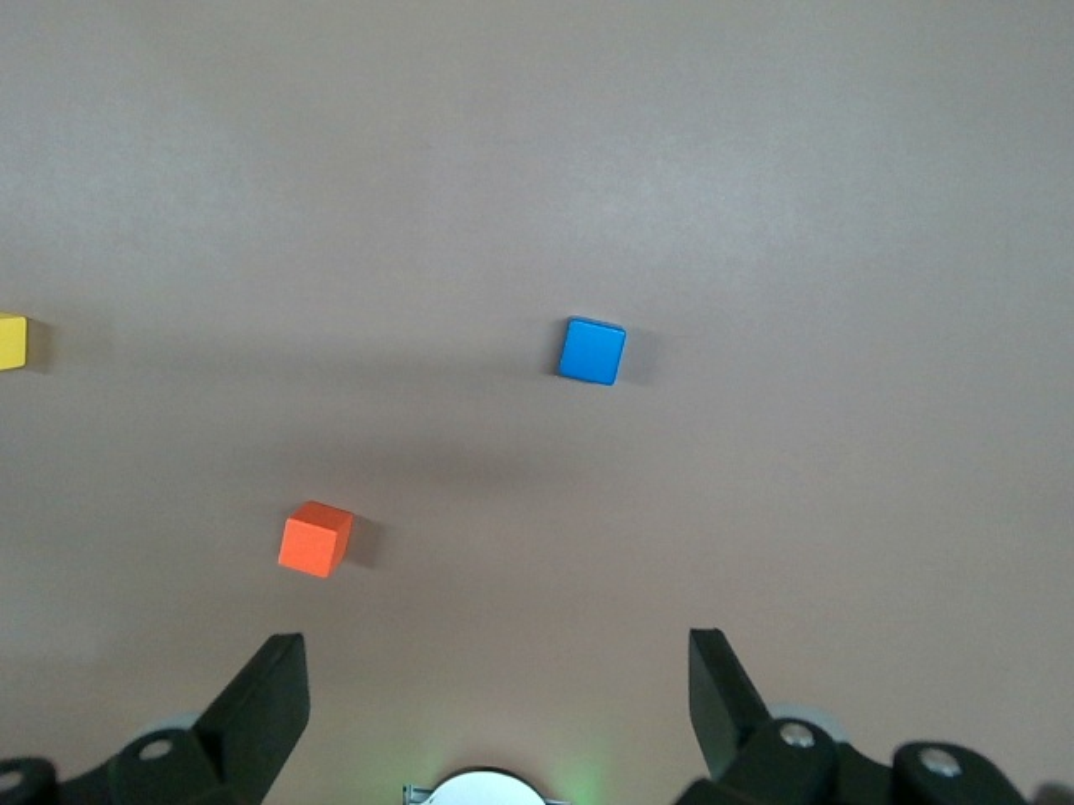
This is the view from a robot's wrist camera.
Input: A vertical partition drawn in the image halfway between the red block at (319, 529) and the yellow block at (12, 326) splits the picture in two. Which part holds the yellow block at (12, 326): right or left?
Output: left
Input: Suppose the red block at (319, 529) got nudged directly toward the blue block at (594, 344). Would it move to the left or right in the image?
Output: right
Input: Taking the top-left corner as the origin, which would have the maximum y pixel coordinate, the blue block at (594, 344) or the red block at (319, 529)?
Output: the red block
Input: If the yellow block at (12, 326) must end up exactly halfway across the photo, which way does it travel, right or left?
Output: right
